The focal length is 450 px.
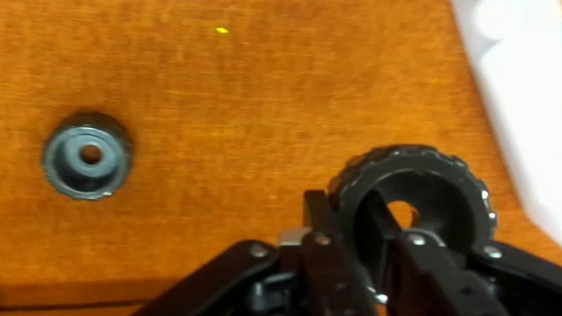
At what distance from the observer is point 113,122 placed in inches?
12.38

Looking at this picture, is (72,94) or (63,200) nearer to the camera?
(72,94)

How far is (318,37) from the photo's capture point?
0.330m

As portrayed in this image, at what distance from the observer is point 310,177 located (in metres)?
0.362

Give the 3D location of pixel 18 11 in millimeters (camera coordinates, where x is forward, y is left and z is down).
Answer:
(284, 168, -94)

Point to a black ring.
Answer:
(443, 200)

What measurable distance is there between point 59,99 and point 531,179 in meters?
0.354

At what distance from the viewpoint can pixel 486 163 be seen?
390 mm

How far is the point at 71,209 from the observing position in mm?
331

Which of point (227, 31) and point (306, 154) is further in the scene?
point (306, 154)

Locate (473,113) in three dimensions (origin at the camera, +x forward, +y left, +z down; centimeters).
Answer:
(37.3, -15.6, -3.6)

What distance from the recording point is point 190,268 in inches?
14.34

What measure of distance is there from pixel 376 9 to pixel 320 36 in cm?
4.6

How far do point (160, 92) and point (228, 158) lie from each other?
0.228 feet

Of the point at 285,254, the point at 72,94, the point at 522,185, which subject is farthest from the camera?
the point at 522,185

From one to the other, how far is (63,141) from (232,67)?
12.6 centimetres

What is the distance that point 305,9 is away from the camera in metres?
0.322

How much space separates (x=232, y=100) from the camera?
331mm
